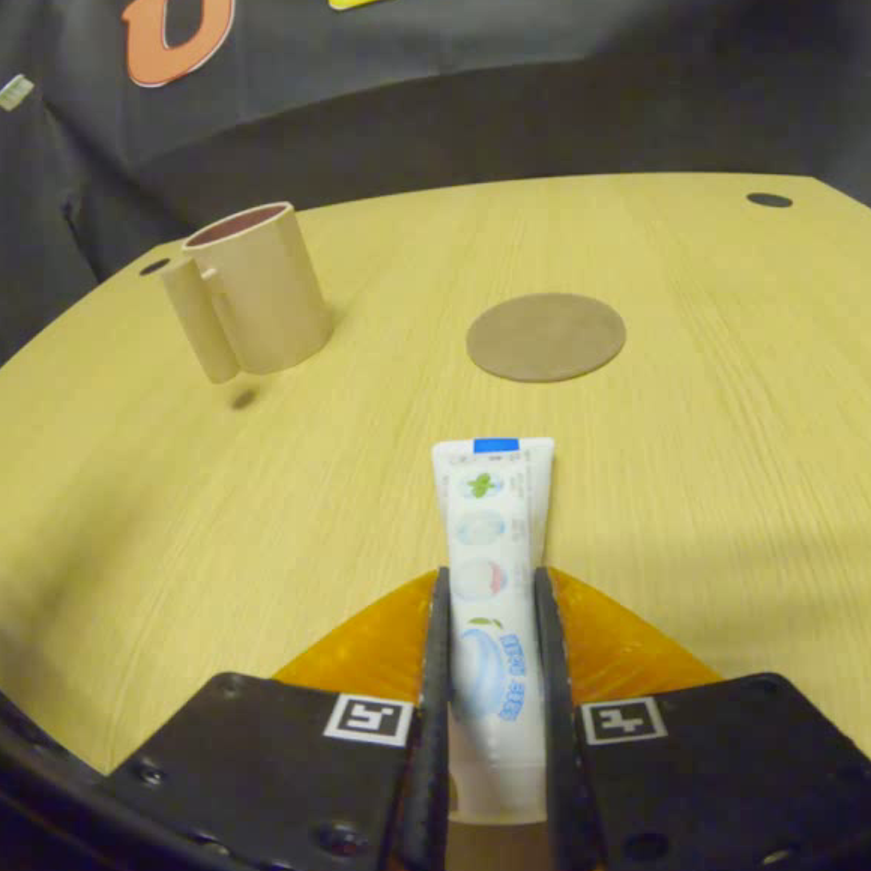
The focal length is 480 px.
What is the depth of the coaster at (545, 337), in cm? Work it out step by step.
Real size ≈ 9.1 cm
Opposite edges: (466, 337), (626, 337)
Size in pixels = 626 - 466 = 160 px
Depth = focal length * real size / size in pixels = 480 * 9.1 / 160 = 27.3 cm
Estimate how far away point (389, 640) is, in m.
0.098
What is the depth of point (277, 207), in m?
0.267
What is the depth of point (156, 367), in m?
0.305
